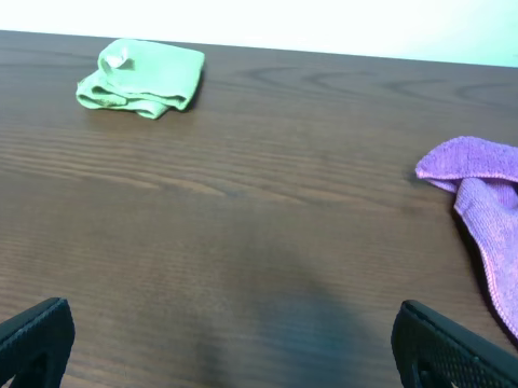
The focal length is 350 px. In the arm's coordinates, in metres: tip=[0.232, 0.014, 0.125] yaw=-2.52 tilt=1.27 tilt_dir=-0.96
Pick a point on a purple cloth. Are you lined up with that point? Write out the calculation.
Purple cloth: pixel (512, 188)
Where the gripper would land, going straight down: below the image
Offset right in the image ≈ 0.271 m
Offset up in the image ≈ 0.196 m
Image right, in the arm's axes = (cos(yaw), sin(yaw)) = (cos(-2.52), sin(-2.52)) = (-0.813, -0.582)
Image up, in the arm's axes = (-sin(yaw), cos(yaw)) = (0.582, -0.813)
Move = offset right * image right + offset up * image up = 0.271 * (-0.813, -0.582) + 0.196 * (0.582, -0.813) = (-0.106, -0.317) m
Target = tip + move = (0.232, 0.014) + (-0.106, -0.317) = (0.126, -0.303) m
Distance to move = sqrt((-0.106)^2 + (-0.317)^2) = 0.334 m
Lined up (within 0.02 m)? 0.334 >= 0.02, so no
